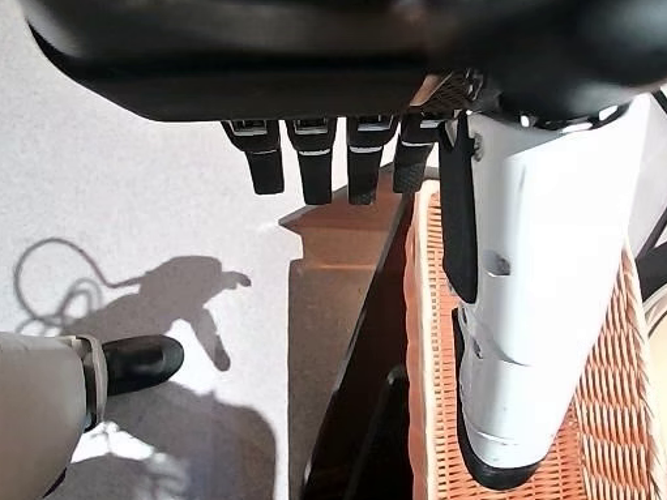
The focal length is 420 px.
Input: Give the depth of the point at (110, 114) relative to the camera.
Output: Approximately 594 mm
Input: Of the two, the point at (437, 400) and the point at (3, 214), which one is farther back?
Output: The point at (3, 214)
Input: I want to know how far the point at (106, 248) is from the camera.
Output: Approximately 550 mm
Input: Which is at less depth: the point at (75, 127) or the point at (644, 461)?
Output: The point at (644, 461)
